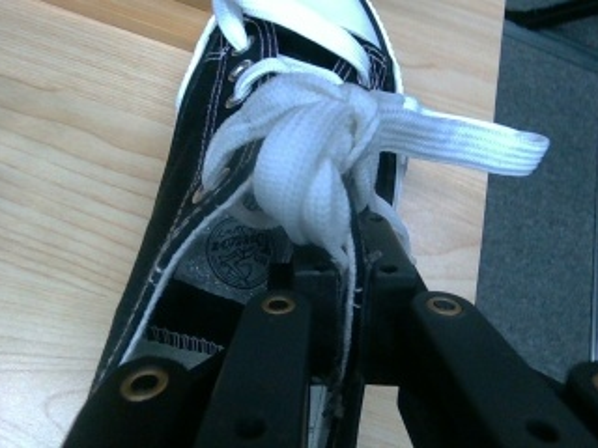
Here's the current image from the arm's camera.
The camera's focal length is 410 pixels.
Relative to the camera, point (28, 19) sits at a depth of twenty centimetres.
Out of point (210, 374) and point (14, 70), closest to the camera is point (210, 374).
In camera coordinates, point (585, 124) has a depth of one hundred twenty-four centimetres.
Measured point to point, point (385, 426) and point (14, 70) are twenty-four centimetres apart.
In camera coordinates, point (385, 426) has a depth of eighteen centimetres.
